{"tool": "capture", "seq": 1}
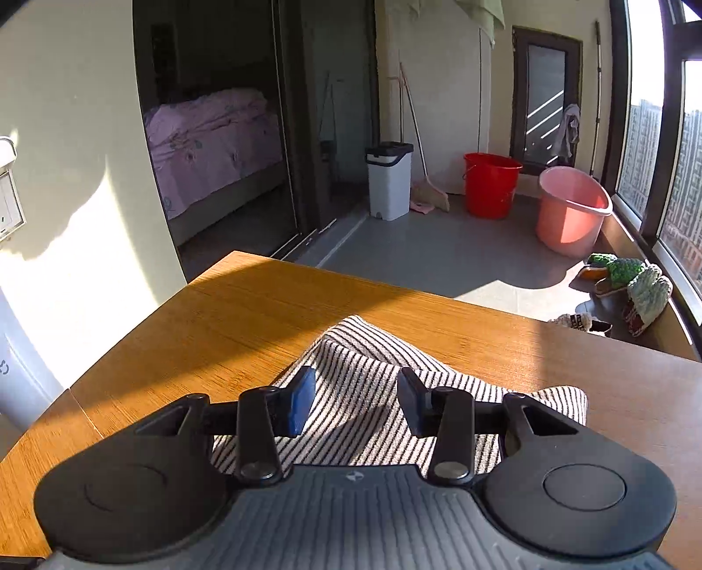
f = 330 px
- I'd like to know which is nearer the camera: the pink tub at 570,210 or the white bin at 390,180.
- The pink tub is closer to the camera.
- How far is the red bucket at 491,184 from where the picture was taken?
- It's about 5.1 feet away.
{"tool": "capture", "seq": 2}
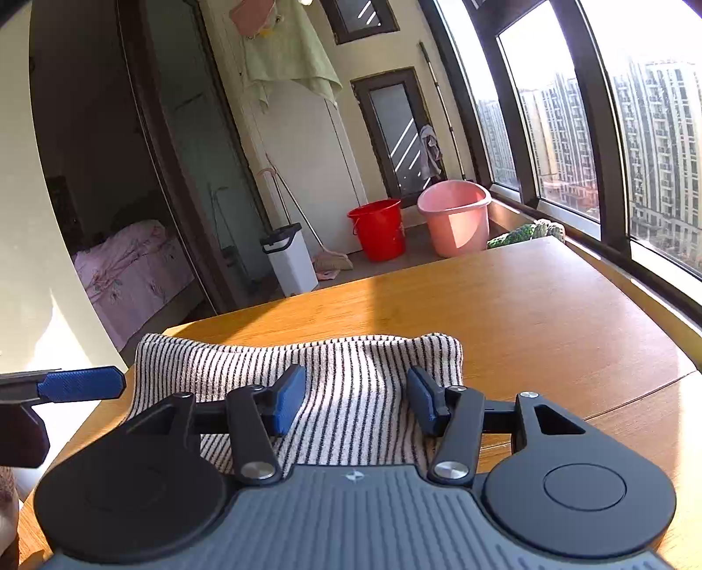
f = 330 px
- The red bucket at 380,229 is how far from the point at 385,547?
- roughly 6.3 feet
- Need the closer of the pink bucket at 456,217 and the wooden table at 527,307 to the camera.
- That would be the wooden table.
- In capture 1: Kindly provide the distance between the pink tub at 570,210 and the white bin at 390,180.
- 2.9 feet
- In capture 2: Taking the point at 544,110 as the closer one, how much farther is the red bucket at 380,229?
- 2.8 feet more distance.
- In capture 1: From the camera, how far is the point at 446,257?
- Roughly 4.5 feet.
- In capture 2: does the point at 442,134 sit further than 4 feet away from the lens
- Yes
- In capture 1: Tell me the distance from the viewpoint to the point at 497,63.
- I'd say 4.7 feet.
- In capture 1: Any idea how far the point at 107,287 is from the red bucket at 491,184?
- 5.6 feet or so.
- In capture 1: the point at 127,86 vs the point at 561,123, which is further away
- The point at 561,123 lies farther out.
